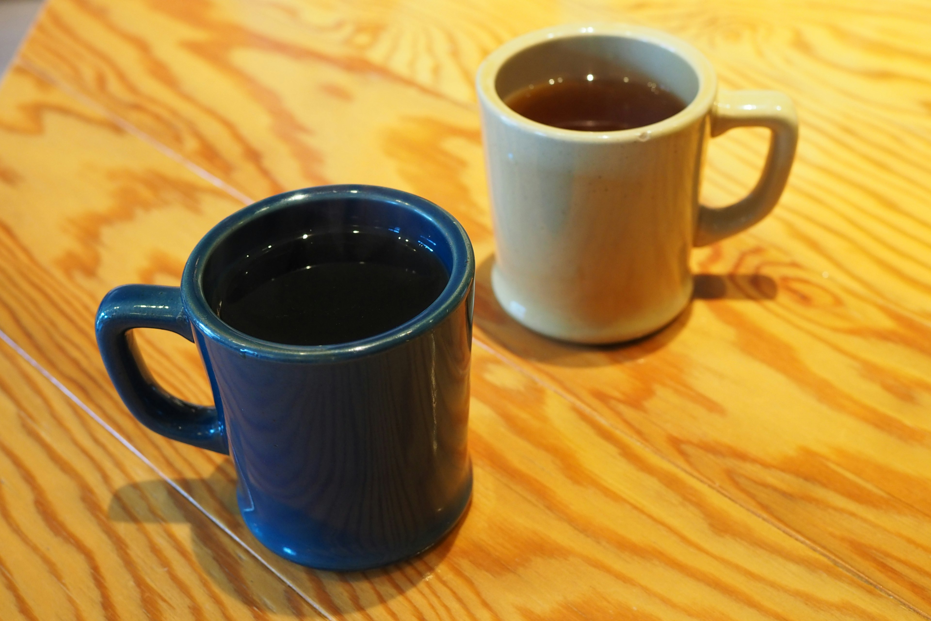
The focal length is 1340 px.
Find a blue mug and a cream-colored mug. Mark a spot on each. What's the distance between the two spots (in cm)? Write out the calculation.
Blue mug: pixel (320, 403), depth ≈ 37.6 cm
Cream-colored mug: pixel (613, 183), depth ≈ 45.8 cm
Offset across the image ≈ 11.5 cm
Depth offset = 45.8 - 37.6 = 8.2 cm
Total distance = √(offset across the image² + depth offset²) = √(11.5² + 8.2²) = 14.1 cm
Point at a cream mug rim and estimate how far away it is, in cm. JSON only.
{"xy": [602, 30], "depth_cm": 51.4}
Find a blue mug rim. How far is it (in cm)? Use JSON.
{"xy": [334, 349], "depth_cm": 36.6}
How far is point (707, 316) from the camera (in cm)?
51.8
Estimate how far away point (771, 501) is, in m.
0.445
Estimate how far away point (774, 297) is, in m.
0.524
